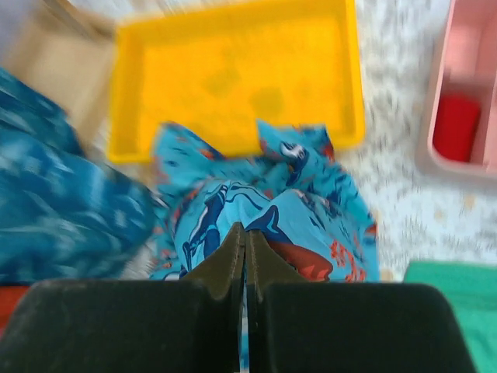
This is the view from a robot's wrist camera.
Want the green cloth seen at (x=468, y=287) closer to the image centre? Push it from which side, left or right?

Right.

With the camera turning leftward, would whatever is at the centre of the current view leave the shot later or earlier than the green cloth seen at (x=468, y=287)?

Later.

